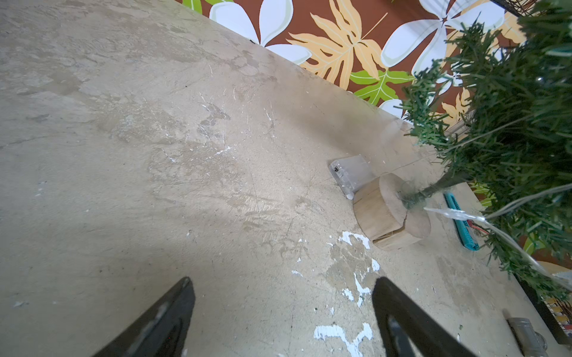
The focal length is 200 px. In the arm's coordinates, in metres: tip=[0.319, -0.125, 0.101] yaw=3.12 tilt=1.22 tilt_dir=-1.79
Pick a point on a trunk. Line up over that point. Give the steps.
Trunk: at (450, 180)
Where the gripper would land: (230, 316)
Error right in the image: about 0.196 m
Error up in the image: about 0.117 m
Image right, in the arm's axes = (cos(yaw), sin(yaw)) = (cos(3.12), sin(3.12)) = (-1.000, 0.022)
Image up, in the arm's axes = (-sin(yaw), cos(yaw)) = (-0.022, -1.000)
Move = error right * image right + error up * image up = 0.196 * (-1.000, 0.022) + 0.117 * (-0.022, -1.000) = (-0.199, -0.113) m
Goal = tip + move = (0.319, -0.125) + (-0.199, -0.113) = (0.120, -0.238) m
Distance to move = sqrt((-0.199)^2 + (-0.113)^2) = 0.229 m
Lined up before moving (within 0.02 m)? 0.229 >= 0.02, so no
